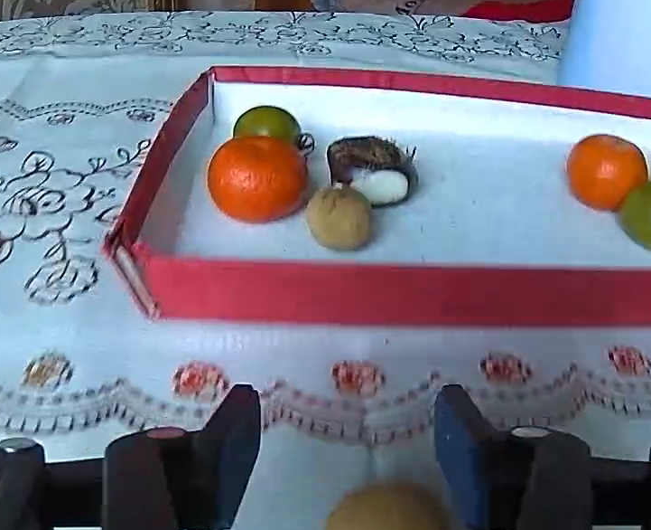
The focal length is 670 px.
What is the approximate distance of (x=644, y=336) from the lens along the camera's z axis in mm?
253

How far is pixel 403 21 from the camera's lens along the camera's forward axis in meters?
0.642

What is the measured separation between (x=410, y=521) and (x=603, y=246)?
0.649 feet

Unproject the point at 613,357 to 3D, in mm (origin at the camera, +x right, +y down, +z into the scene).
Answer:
(110, 36, 242)

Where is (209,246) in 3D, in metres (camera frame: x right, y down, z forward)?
(-0.050, -0.008, 0.288)

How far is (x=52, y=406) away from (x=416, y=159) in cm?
23.7

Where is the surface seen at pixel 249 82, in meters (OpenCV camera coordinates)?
(-0.044, -0.105, 0.381)

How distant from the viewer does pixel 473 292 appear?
23.7 cm

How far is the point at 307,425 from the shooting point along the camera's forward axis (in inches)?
8.28

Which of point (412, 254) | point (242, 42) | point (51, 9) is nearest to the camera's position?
point (412, 254)

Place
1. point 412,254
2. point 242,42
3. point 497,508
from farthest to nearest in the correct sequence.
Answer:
point 242,42, point 412,254, point 497,508

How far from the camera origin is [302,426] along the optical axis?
0.210 m

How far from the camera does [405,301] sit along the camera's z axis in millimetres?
238

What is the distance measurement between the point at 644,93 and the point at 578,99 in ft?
0.258

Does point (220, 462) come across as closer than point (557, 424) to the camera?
Yes

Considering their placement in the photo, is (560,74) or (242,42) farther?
(242,42)

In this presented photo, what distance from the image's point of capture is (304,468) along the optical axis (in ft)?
0.644

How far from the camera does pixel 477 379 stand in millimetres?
230

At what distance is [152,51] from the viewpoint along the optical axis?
512 mm

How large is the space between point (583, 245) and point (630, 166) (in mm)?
52

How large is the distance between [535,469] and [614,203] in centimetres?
26.5

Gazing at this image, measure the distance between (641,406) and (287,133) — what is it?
0.683ft

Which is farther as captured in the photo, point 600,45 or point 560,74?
point 560,74
